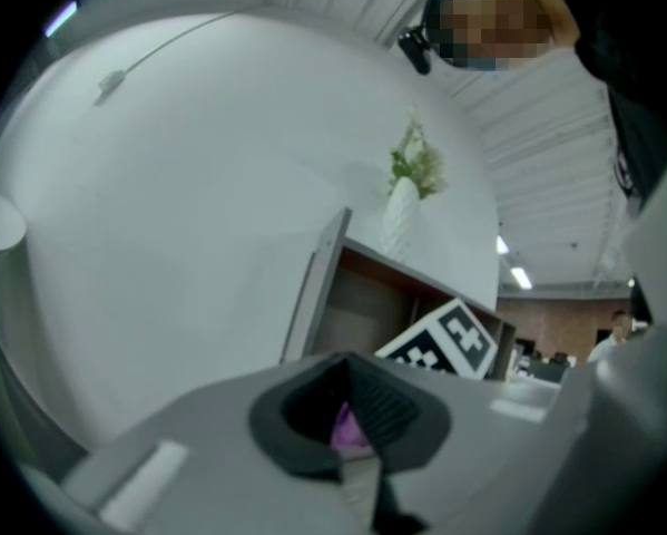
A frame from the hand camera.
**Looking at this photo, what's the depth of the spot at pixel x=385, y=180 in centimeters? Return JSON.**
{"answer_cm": 43.5}

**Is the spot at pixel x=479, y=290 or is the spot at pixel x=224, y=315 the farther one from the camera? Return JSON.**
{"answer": "spot at pixel x=479, y=290"}

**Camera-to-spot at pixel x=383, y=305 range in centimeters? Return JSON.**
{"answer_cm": 39.4}

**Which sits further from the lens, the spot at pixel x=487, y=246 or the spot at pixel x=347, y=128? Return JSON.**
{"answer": "spot at pixel x=487, y=246"}

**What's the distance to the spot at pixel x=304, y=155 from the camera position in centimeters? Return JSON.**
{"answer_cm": 35.8}

